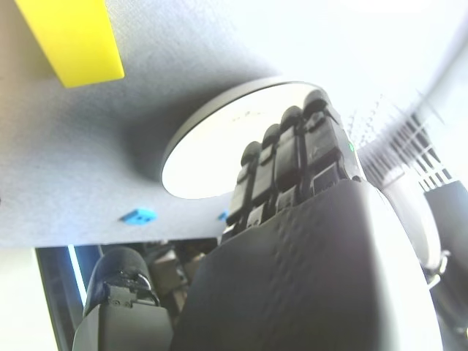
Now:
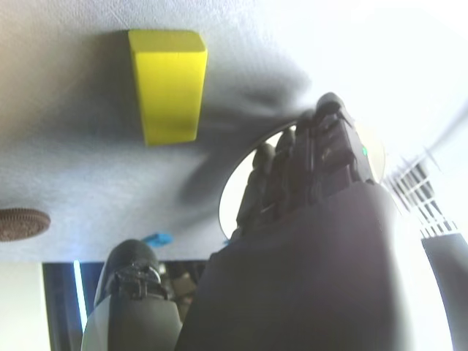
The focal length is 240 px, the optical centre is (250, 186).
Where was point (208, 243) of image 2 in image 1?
[198, 219]
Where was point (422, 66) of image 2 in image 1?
out of view
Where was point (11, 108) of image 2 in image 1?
out of view
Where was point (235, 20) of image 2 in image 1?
out of view
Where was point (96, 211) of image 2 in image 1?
[52, 185]
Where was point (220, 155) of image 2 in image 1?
[176, 108]
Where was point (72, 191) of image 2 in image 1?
[11, 161]
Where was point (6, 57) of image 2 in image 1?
out of view
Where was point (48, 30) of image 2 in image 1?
out of view
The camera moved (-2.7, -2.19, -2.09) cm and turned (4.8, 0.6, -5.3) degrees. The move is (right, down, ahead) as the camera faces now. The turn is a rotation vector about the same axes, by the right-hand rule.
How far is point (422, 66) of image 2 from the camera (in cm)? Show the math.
Match in image 1: out of view, so can't triangulate
Estimated depth: about 20.8 cm
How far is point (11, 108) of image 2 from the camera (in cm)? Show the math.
Match in image 1: out of view, so can't triangulate
Estimated depth: about 10.4 cm
